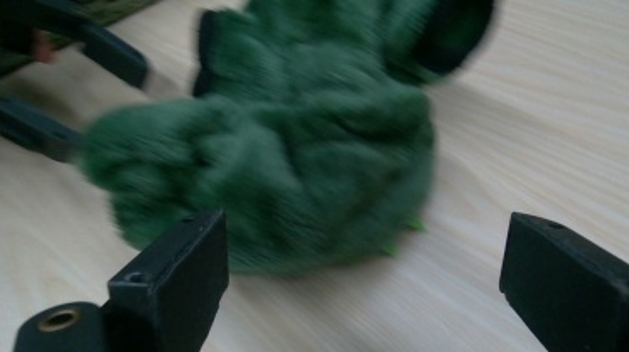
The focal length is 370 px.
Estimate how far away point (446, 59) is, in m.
0.179
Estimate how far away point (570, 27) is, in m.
0.276
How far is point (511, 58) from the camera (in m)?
0.260
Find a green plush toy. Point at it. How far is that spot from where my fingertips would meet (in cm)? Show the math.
Where the fingertips would meet: pixel (357, 223), depth ~ 11.2 cm
Green plush toy: pixel (295, 147), depth ~ 14.6 cm
Forward = object depth - fingertip depth = 14.6 - 11.2 = 3.4 cm
Right of the fingertips ~ -2.2 cm
Down from the fingertips ~ -2.8 cm
Straight-line distance = sqrt(forward**2 + right**2 + down**2) = sqrt(3.4**2 + (-2.2)**2 + (-2.8)**2) = 4.9 cm
